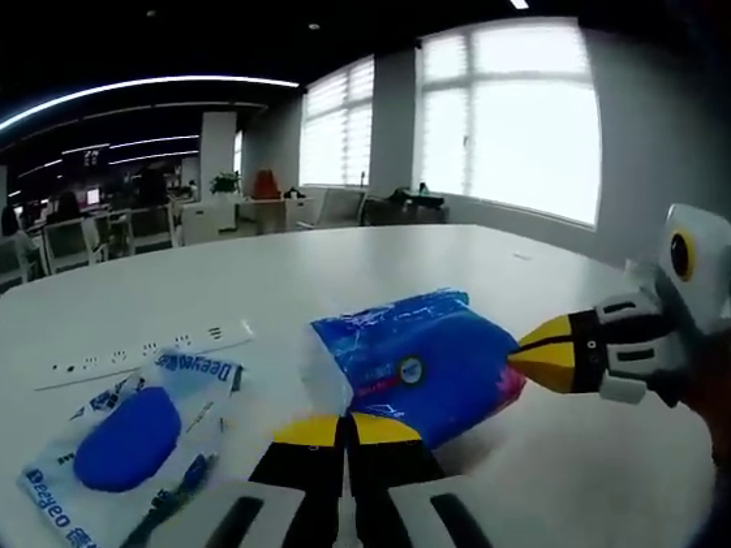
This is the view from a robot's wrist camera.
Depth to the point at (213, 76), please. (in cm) 266.2 centimetres
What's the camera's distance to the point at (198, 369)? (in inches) 7.8 inches
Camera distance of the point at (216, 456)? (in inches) 5.6 inches
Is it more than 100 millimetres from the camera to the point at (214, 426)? Yes
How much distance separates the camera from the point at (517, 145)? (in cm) 168.9 centimetres
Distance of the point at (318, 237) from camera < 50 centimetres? No
